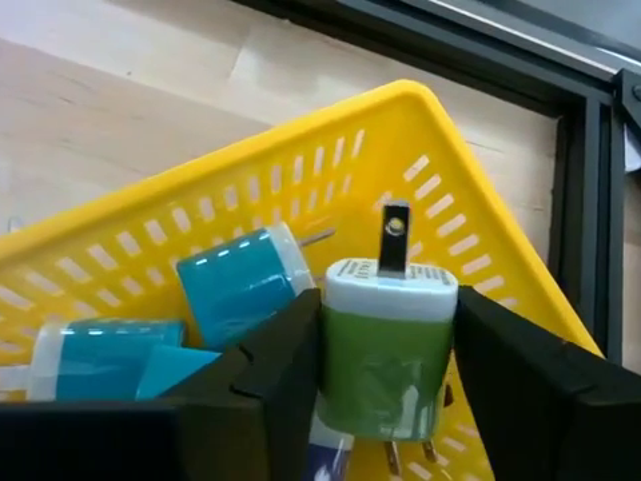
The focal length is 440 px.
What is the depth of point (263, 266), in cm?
11.9
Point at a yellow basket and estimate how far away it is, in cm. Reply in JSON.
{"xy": [490, 227], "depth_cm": 12.0}
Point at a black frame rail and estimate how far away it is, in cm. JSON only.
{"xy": [597, 201], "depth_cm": 17.7}
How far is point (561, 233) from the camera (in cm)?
18.3
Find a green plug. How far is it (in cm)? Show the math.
Position in the image: (383, 353)
Endpoints: (373, 437), (401, 207)
Size in pixels = √((401 − 373)² + (437 − 207)²) = 232 px
Physical size ≈ 4.8 cm
Distance from the camera = focal length × physical size / size in pixels = 440 × 4.8 / 232 = 9.1 cm
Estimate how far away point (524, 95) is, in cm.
20.0
